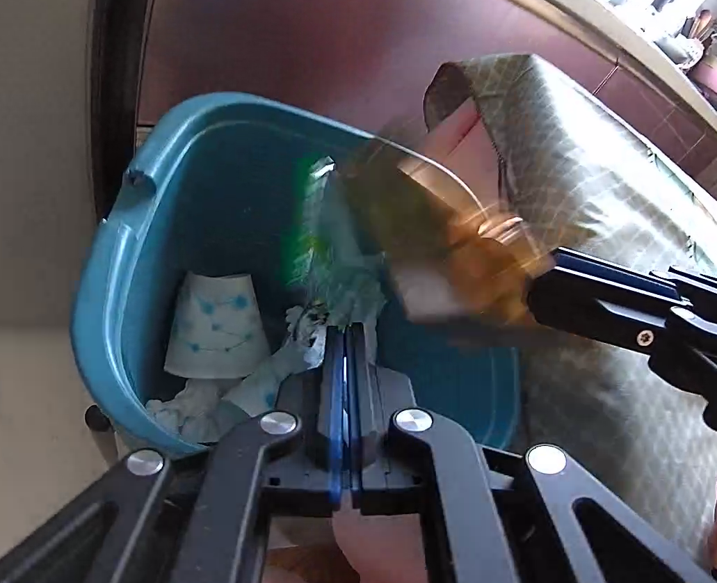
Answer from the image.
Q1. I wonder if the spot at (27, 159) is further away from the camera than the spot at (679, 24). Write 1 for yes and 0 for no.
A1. 0

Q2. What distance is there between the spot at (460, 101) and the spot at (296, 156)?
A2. ~22.5 centimeters

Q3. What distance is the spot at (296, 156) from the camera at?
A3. Roughly 24.2 centimeters from the viewpoint.

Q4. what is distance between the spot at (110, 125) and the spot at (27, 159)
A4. I get 14.9 centimeters.

